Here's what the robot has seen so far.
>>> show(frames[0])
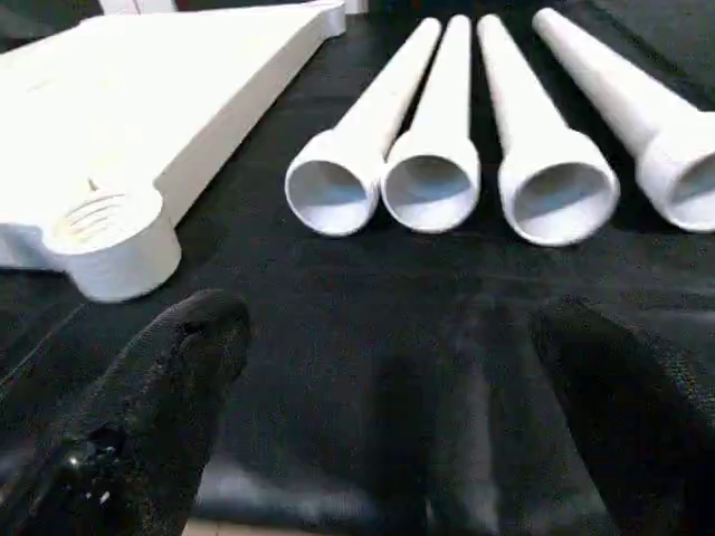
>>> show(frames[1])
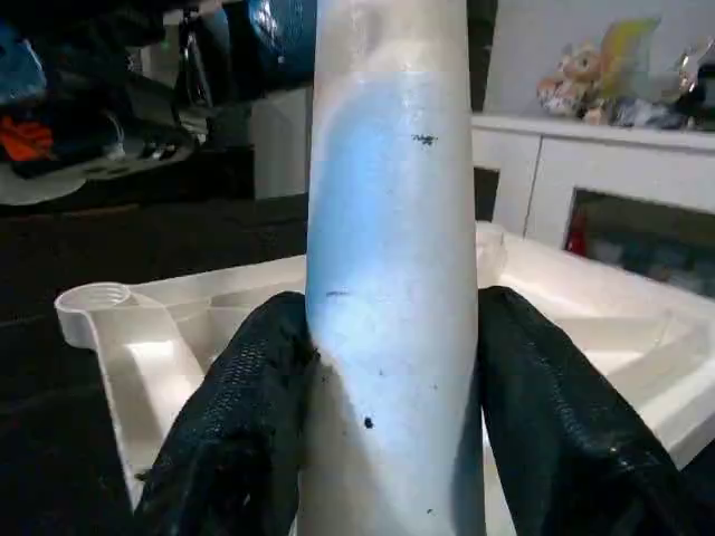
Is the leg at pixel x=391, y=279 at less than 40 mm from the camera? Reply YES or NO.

NO

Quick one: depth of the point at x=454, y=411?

82 mm

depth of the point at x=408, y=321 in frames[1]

82 mm

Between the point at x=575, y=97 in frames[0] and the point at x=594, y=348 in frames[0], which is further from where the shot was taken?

the point at x=575, y=97 in frames[0]

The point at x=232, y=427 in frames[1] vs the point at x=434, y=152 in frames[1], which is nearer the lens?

the point at x=232, y=427 in frames[1]

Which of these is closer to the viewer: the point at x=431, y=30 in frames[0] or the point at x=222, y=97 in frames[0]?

the point at x=222, y=97 in frames[0]

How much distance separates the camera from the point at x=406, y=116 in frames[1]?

91 mm

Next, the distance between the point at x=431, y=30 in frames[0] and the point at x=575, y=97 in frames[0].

192 mm

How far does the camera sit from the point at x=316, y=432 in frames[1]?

83 mm

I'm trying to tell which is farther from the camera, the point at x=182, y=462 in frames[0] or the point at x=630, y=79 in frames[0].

the point at x=630, y=79 in frames[0]

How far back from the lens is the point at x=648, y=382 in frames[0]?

64 mm

